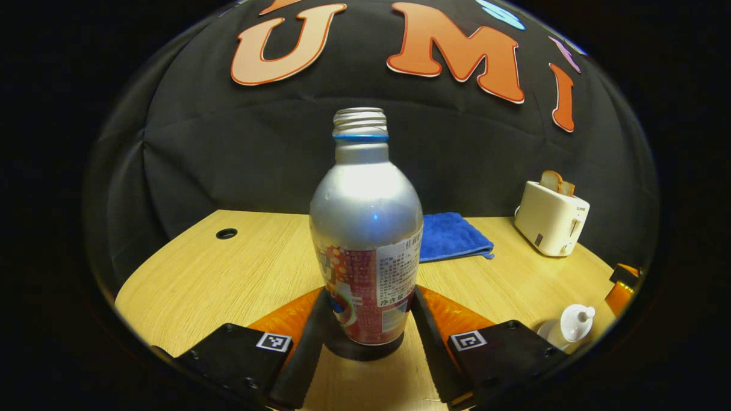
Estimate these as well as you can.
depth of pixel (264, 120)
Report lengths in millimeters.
It's about 248 mm away.
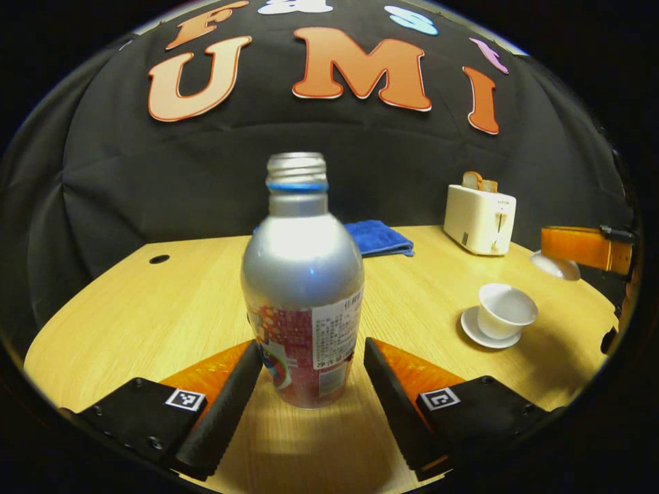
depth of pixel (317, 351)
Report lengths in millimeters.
It's about 89 mm away.
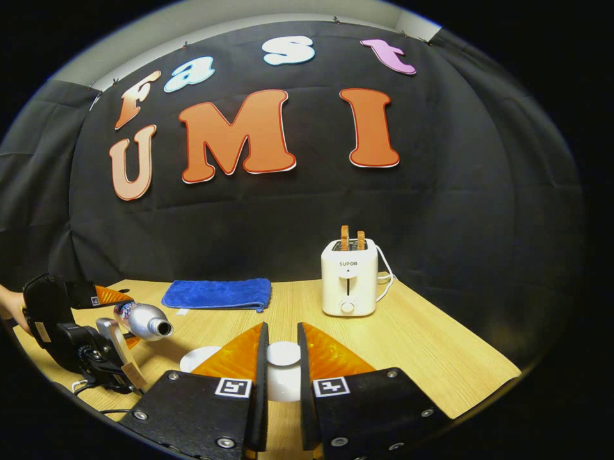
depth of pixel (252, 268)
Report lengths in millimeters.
It's about 607 mm away.
